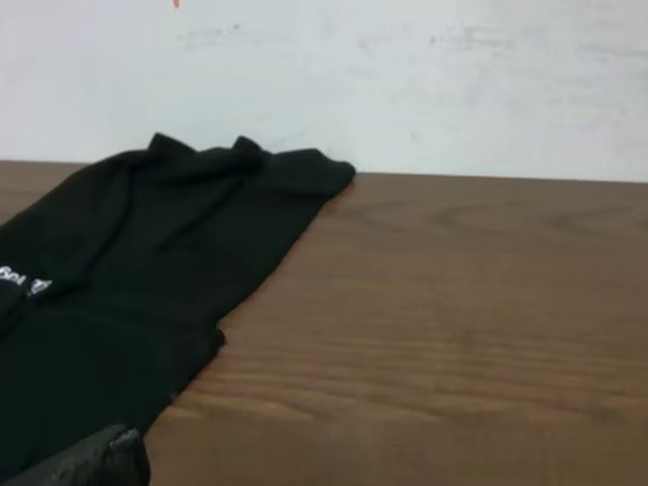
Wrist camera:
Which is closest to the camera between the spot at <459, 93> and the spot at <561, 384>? the spot at <561, 384>
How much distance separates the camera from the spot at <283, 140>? 618 millimetres
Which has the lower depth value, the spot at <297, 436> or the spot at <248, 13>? the spot at <297, 436>
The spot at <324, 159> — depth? 610 millimetres
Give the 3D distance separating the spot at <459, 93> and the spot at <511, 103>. 56 millimetres
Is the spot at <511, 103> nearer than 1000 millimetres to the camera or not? yes
